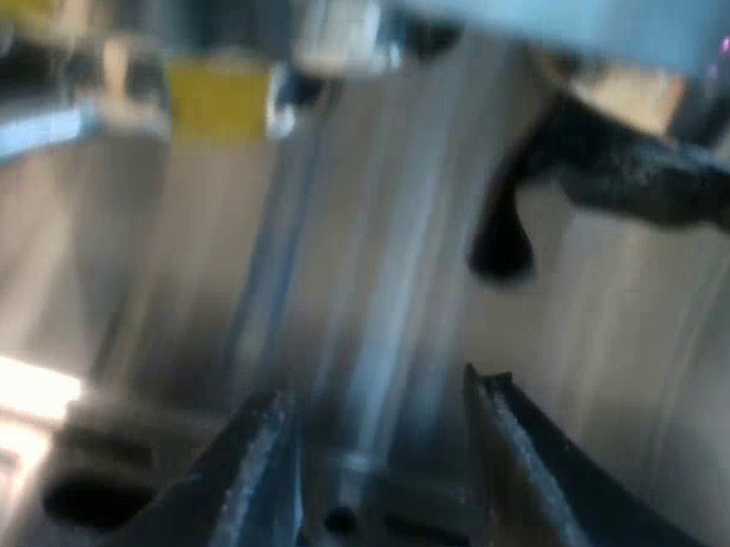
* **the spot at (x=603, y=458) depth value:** 23.4cm.
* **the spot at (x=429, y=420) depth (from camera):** 23.1cm.
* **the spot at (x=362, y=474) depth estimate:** 23.8cm.
